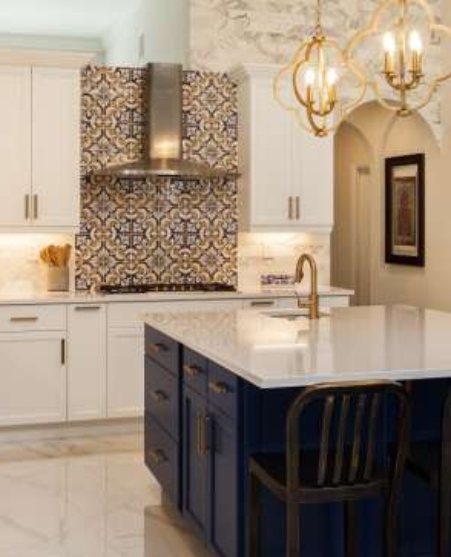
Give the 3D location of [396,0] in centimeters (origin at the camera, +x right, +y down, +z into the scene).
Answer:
(67, -109, 355)

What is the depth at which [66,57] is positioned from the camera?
614 cm

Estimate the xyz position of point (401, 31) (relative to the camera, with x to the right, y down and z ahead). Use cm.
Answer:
(68, -95, 351)

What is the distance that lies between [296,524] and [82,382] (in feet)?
11.2

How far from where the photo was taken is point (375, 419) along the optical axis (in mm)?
2781

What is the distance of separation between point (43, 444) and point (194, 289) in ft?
4.73

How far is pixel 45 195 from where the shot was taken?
6218 mm

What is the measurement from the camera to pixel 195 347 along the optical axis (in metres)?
3.47

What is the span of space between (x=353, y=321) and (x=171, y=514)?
1.24 metres

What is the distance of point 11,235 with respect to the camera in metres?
6.46

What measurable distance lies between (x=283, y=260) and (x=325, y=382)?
4.04 meters

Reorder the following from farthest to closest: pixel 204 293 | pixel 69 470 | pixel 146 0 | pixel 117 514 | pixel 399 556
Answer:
pixel 146 0, pixel 204 293, pixel 69 470, pixel 117 514, pixel 399 556

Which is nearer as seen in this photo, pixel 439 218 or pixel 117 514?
pixel 117 514

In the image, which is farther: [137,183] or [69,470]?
[137,183]

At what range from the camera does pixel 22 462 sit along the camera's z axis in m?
5.43

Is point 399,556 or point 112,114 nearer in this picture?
point 399,556

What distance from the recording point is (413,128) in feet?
24.5

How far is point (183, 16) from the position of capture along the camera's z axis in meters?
6.81

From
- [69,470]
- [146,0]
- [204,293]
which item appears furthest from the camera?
[146,0]

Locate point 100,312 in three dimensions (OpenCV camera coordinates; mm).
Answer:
(-798, 213, 5990)

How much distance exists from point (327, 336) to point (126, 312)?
2578 mm

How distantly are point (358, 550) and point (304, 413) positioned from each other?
514mm

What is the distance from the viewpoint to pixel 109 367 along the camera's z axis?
237 inches
